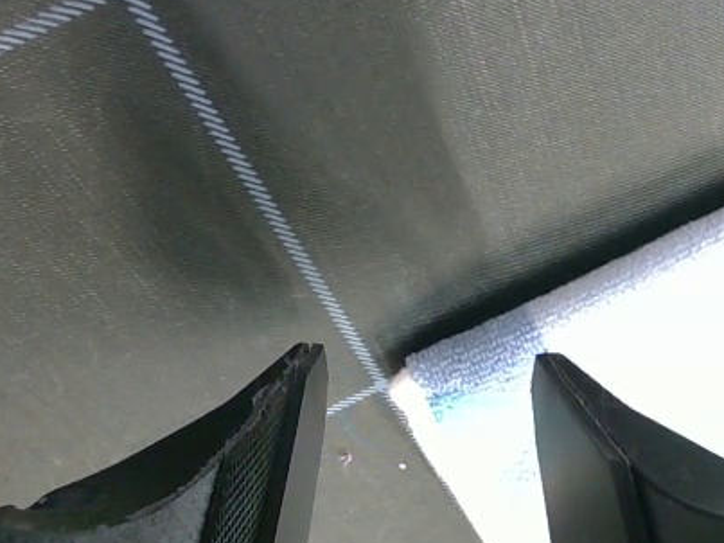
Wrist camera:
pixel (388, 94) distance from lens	0.135 m
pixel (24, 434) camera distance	0.166 m
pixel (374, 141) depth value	0.140 m
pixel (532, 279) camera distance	0.172 m
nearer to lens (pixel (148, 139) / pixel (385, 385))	pixel (148, 139)
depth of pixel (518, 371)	0.171 m
